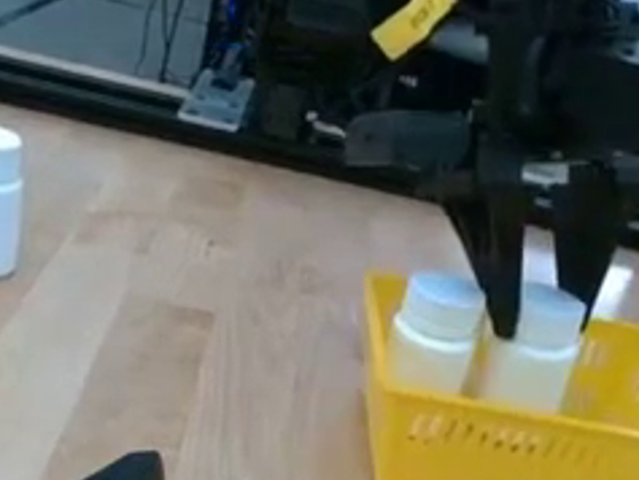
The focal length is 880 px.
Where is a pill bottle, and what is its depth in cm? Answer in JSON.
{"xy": [435, 327], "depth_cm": 37.6}
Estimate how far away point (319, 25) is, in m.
0.658
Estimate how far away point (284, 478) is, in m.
0.352
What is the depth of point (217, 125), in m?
0.675
